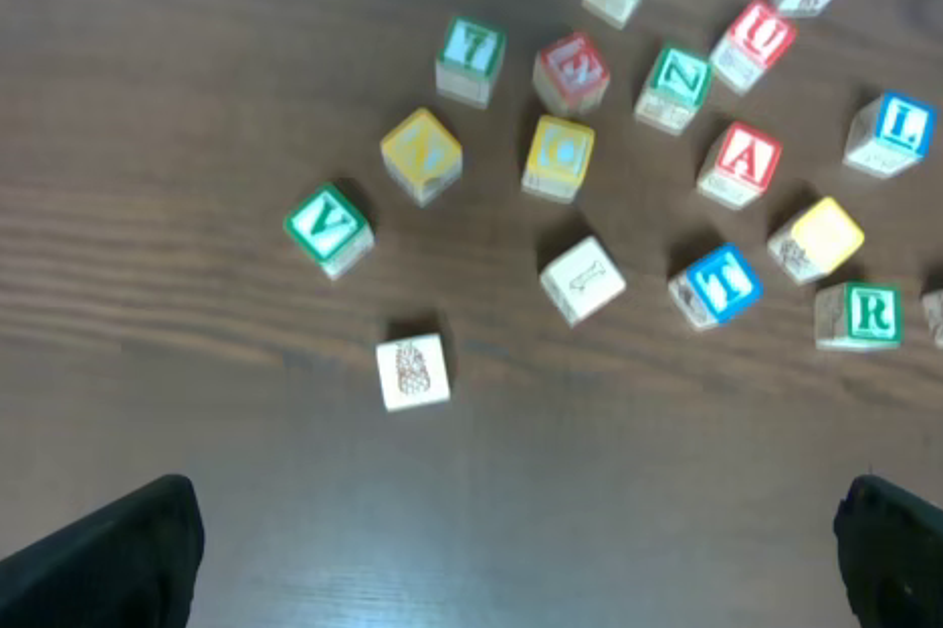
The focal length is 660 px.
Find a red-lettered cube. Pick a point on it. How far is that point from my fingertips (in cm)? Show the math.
Where the fingertips would meet: at (506, 515), depth ≈ 9.5 cm
Red-lettered cube: at (744, 154), depth ≈ 34.4 cm
Forward = object depth − fingertip depth = 34.4 − 9.5 = 24.9 cm
Right of the fingertips ≈ 12.2 cm
Down from the fingertips ≈ -10.1 cm
Total distance = √(forward² + right² + down²) = √(24.9² + 12.2² + (-10.1)²) = 29.5 cm
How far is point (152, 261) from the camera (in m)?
0.34
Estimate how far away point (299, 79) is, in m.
0.36
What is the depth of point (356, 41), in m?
0.37
